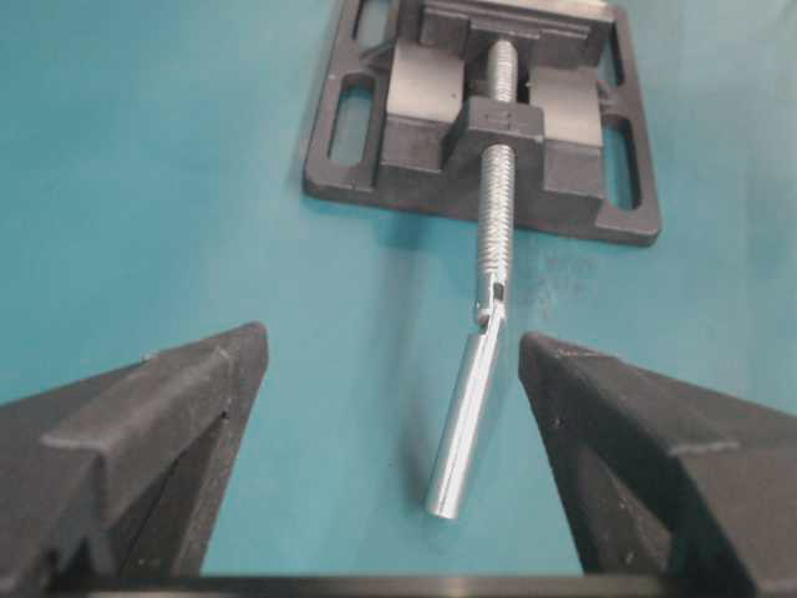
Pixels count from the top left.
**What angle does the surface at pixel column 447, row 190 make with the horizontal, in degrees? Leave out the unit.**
87

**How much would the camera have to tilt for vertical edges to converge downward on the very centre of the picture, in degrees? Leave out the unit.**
36

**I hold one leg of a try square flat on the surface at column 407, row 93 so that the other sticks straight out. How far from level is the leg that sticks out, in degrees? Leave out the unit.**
88

